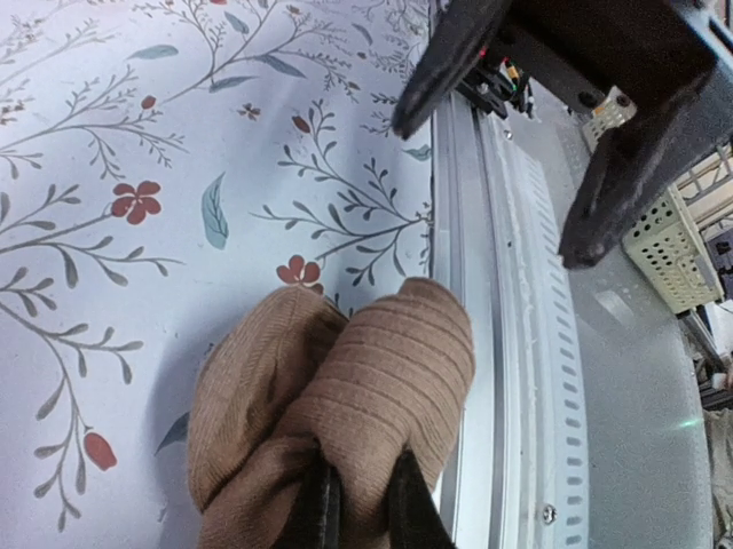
From this vantage point, how far off is the point at <619, 533>? (in centimetres)

17.4 centimeters.

Which sits in front relative to the camera, the point at <474, 435> or the point at <213, 463>?

The point at <213, 463>.

How much further away from here is the point at <139, 154> than the point at <104, 379>? (in centimetres)

3.3 centimeters.

